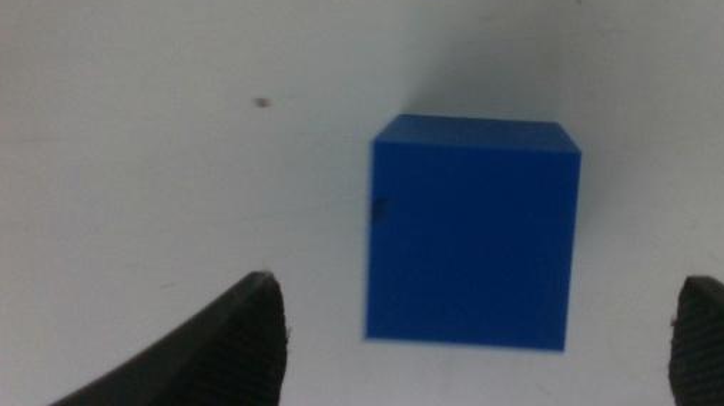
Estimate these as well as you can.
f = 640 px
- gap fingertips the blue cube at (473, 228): 0.04 m
